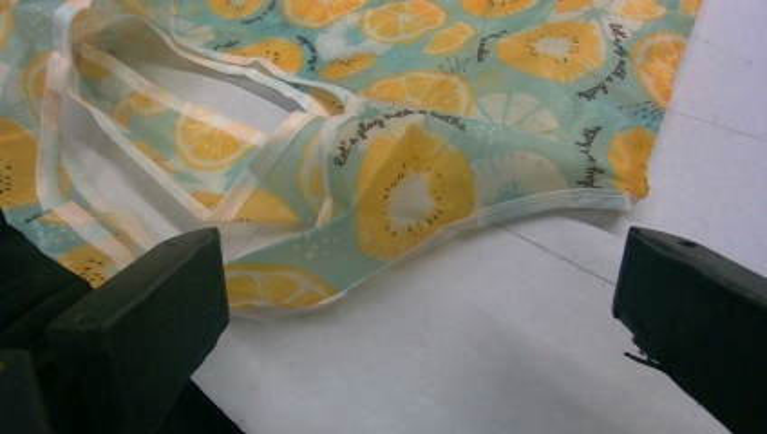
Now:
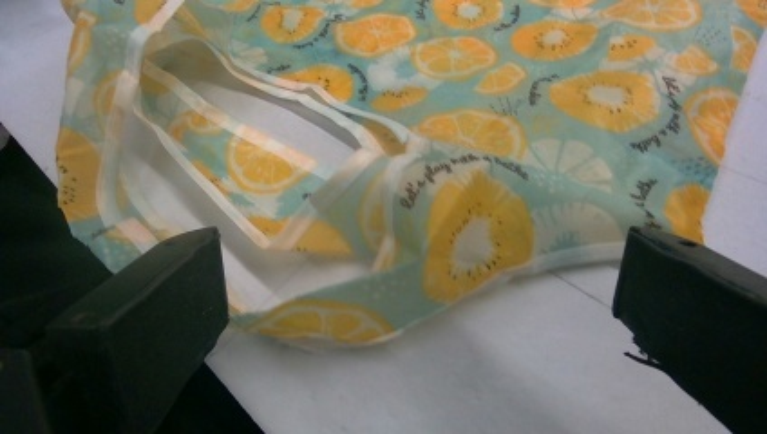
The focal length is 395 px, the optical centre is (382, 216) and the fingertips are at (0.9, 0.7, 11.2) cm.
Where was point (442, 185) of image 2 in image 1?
[374, 140]
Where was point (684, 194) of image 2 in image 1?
[629, 138]
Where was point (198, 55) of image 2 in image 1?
[143, 37]
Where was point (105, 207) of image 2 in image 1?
[45, 194]
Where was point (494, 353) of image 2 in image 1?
[443, 309]
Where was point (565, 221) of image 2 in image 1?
[506, 171]
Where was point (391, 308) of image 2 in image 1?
[329, 268]
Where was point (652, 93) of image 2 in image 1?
[598, 40]
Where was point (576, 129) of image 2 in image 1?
[522, 82]
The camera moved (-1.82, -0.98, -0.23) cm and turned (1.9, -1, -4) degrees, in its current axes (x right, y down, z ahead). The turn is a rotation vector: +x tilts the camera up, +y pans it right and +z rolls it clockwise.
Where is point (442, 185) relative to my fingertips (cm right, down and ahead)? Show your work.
In image 1: (374, 140)
Lens distortion: small
Corrected for the turn = (374, 140) rotated by (-1.9, 1, 4) degrees = (386, 153)
Parallax in x = 386 − 442 = -56 px
Pixels from centre = 386 − 382 = 4 px
Depth = (focal length × move right − pixels from centre × move ahead) / parallax = (395 × (-1.82) − 4 × (-0.23)) / (-56) = (-718.9 − (-0.92)) / (-56) = -717.98 / (-56) = 12.8 cm
Right of the camera = (x − centre x) × depth / focal length = (442 − 382) × 12.8 / 395 = 1.9 cm
Down from the camera = (y − centre y) × depth / focal length = (185 − 216) × 12.8 / 395 = -1.0 cm
From the fingertips = (right, down, depth) − fingertips = (1.9, -1.0, 12.8) − (0.9, 0.7, 11.2) = (1.0, -1.7, 1.6) cm
Between the fingers? no
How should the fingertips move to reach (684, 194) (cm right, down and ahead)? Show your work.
In image 1: (629, 138)
Lens distortion: small
Corrected for the turn = (629, 138) rotated by (-1.9, 1, 4) degrees = (642, 168)
Parallax in x = 642 − 684 = -42 px
Pixels from centre = 642 − 382 = 260 px
Depth = (focal length × move right − pixels from centre × move ahead) / parallax = (395 × (-1.82) − 260 × (-0.23)) / (-42) = (-718.9 − (-59.8)) / (-42) = -659.1 / (-42) = 15.7 cm
Right of the camera ≈ 12.2 cm
Down from the camera ≈ -0.9 cm
From the fingertips = (right, down, depth) − fingertips = (12.2, -0.9, 15.7) − (0.9, 0.7, 11.2) = (11.3, -1.6, 4.5) cm
Between the fingers? no
